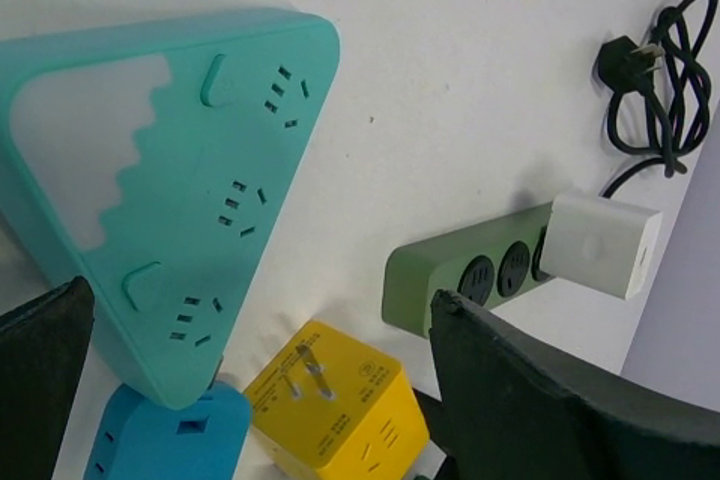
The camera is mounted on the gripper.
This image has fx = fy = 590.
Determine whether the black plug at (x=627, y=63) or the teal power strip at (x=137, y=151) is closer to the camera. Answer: The teal power strip is closer.
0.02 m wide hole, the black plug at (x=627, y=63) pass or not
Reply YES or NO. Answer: NO
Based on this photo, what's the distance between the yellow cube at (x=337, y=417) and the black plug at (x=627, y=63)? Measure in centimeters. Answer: Looks like 35.6 cm.
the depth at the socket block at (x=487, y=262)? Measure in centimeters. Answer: Looks like 34.1 cm.
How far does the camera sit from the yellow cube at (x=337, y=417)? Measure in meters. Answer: The camera is 0.251 m from the yellow cube at (x=337, y=417).
